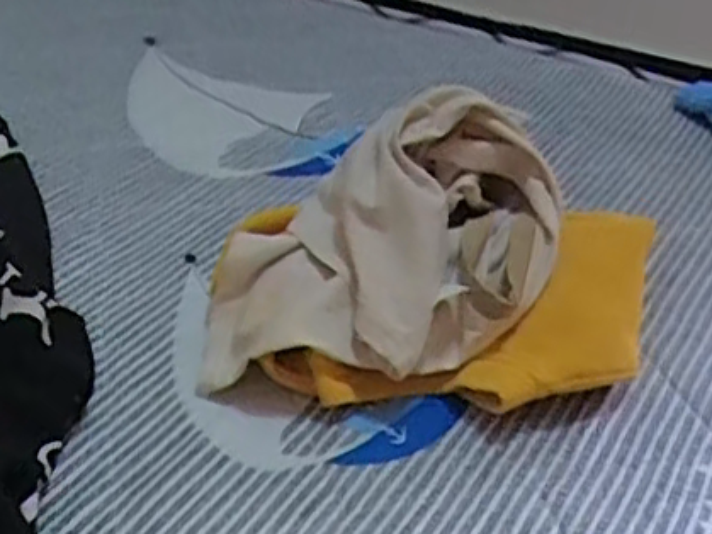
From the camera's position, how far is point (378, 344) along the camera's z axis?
0.512 meters

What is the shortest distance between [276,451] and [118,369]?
0.397 ft

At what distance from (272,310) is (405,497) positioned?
13.8cm

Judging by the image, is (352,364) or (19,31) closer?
(352,364)

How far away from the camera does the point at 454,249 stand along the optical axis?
21.86 inches

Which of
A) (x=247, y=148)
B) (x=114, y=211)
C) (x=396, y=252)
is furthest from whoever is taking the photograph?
(x=247, y=148)

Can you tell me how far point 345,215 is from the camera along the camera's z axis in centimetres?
54.5

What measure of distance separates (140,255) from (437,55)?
0.483m

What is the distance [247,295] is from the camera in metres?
0.572

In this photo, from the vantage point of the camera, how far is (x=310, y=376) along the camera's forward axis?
524 millimetres

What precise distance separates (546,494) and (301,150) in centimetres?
40.8

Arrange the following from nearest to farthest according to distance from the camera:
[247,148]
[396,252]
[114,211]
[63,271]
[396,252], [63,271], [114,211], [247,148]

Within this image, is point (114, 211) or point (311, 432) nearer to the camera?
point (311, 432)

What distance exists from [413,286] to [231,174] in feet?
0.941

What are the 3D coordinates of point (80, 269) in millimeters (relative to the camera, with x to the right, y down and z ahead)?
(-189, 2, 650)

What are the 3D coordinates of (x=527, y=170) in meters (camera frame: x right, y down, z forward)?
(0.105, -0.058, 0.572)

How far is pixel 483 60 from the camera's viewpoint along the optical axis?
1004 mm

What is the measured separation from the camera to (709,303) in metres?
0.619

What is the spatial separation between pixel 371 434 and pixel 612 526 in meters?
0.135

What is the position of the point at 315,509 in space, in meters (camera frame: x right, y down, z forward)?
(-0.021, 0.122, 0.475)

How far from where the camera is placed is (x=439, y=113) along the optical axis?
1.816ft

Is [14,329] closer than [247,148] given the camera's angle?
Yes

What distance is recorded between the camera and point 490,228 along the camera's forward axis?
56.9 cm
